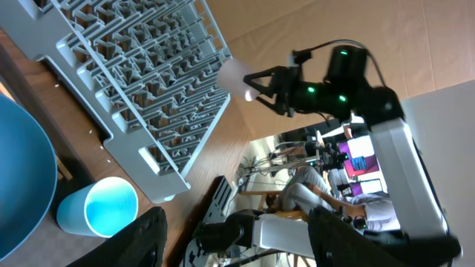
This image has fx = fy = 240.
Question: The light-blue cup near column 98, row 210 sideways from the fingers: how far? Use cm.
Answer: Left 20.9 centimetres.

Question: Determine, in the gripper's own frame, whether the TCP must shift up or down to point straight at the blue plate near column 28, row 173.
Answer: Down.

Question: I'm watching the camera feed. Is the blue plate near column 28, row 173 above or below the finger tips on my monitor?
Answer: Above.

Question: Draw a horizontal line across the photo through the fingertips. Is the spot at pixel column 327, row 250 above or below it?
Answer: Below.

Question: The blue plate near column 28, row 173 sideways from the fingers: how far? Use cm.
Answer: Left 25.9 centimetres.

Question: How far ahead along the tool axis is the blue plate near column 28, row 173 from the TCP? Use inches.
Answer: ~6.7 inches.

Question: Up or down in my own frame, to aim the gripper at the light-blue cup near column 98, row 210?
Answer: Down.

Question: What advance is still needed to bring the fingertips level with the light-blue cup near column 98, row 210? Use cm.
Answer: ~19.7 centimetres.

